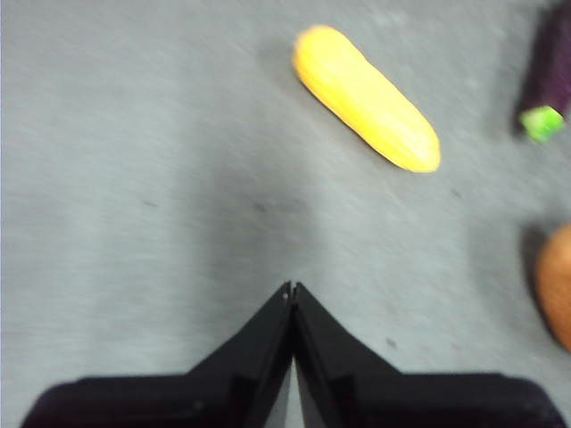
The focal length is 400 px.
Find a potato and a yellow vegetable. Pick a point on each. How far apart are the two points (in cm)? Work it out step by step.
Potato: pixel (554, 260), depth ≈ 26.6 cm
Yellow vegetable: pixel (330, 66), depth ≈ 28.8 cm
Gap in the image plane ≈ 19.8 cm
Depth gap = 28.8 - 26.6 = 2.2 cm
Distance = √(gap in the image plane² + depth gap²) = √(19.8² + 2.2²) = 19.9 cm
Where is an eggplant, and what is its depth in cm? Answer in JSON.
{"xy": [546, 95], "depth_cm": 31.4}
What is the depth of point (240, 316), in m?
0.253
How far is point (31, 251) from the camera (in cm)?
25.3
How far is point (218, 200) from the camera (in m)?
0.279
